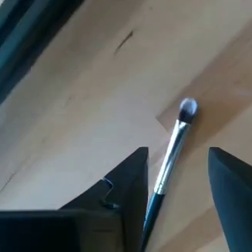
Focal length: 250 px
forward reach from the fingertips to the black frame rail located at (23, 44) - 1.8 in
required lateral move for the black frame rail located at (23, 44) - Left
